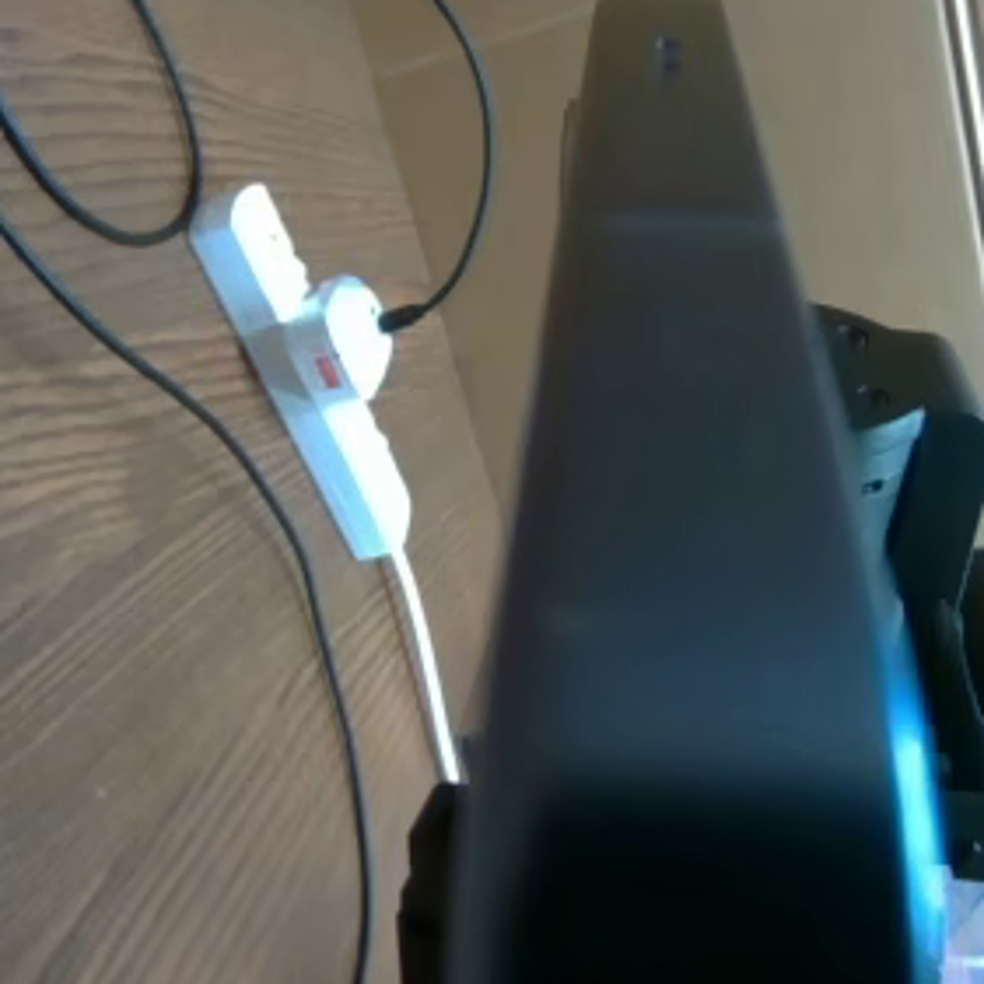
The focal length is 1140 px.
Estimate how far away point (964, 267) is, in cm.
86.8
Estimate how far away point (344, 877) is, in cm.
53.2
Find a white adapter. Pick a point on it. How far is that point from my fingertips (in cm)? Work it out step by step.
Where the fingertips would meet: pixel (573, 975), depth ≈ 9.5 cm
White adapter: pixel (320, 348), depth ≈ 54.3 cm
Forward = object depth - fingertip depth = 54.3 - 9.5 = 44.8 cm
Right of the fingertips ≈ -12.5 cm
Down from the fingertips ≈ -14.1 cm
Straight-line distance = sqrt(forward^2 + right^2 + down^2) = sqrt(44.8^2 + (-12.5)^2 + (-14.1)^2) = 48.6 cm
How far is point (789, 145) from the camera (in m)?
0.858
